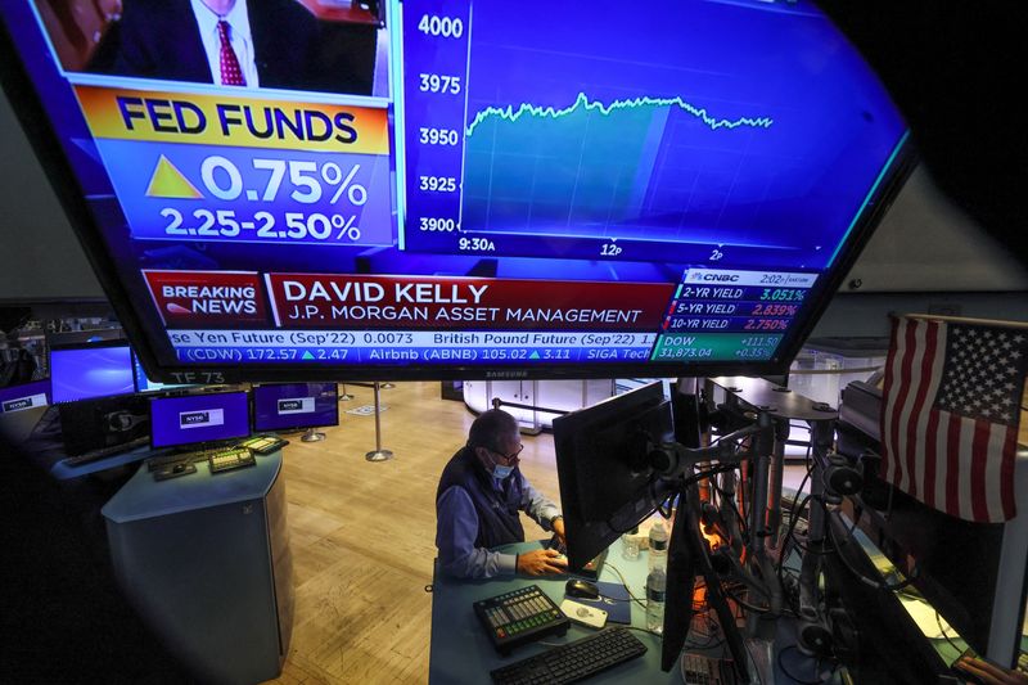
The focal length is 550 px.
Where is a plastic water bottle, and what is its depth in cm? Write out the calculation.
Location: (655, 599)
Edges: (654, 631), (657, 567)
Span in the image = sqrt((657 - 654)**2 + (631 - 567)**2) = 64 px
Actual span ~ 16.2 cm
Depth = focal length * actual span / span in the image = 550 * 16.2 / 64 = 139.2 cm
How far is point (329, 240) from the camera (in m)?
0.826
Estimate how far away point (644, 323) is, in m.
0.966
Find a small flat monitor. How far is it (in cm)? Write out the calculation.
Location: (609, 467)
Edges: (573, 568), (644, 386)
Span in the image = sqrt((644 - 573)**2 + (568 - 386)**2) = 195 px
Actual span ~ 39.9 cm
Depth = focal length * actual span / span in the image = 550 * 39.9 / 195 = 112.5 cm
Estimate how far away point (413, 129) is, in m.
0.763
